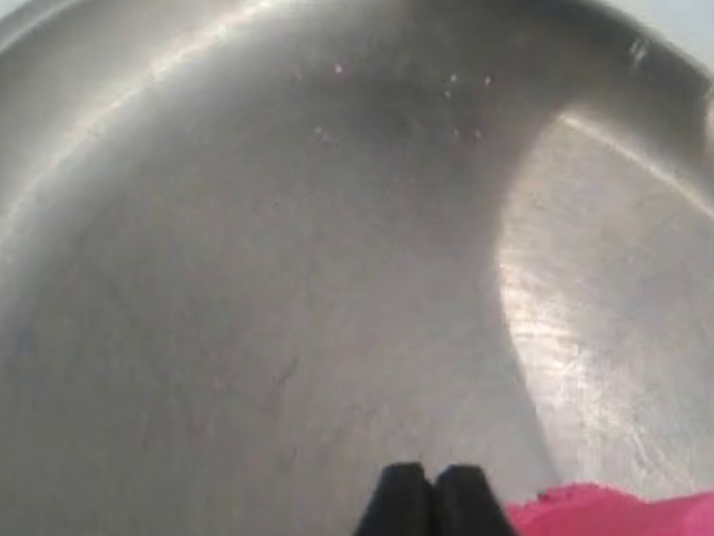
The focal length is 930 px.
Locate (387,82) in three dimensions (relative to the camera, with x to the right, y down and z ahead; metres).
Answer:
(0.006, -0.039, 0.198)

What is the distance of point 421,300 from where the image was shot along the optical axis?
175 millimetres

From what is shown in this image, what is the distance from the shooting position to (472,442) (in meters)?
0.16

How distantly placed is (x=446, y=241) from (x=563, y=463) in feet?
0.16

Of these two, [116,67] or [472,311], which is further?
[472,311]

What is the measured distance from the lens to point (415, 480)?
0.11 m

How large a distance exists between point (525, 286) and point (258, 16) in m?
0.07

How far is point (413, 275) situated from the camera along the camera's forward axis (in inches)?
6.98

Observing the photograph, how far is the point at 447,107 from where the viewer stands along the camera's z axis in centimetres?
20.5

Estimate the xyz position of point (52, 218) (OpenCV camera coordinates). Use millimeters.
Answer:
(-46, -7, 145)

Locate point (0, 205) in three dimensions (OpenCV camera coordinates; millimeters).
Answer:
(-51, -9, 139)

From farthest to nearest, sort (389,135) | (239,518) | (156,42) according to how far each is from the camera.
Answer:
1. (389,135)
2. (156,42)
3. (239,518)

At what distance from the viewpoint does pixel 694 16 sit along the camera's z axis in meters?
0.29

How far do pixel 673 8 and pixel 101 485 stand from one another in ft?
0.76

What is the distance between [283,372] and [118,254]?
3.2 cm

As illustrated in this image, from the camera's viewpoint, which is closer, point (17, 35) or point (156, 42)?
point (17, 35)

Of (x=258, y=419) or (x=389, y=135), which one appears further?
(x=389, y=135)

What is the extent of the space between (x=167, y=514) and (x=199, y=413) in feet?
0.05

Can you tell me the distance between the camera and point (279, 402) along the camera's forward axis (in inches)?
5.94

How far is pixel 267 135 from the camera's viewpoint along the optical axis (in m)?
0.18

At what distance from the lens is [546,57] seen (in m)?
0.22

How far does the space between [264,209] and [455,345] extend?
0.04 metres

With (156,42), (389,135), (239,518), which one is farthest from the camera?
(389,135)
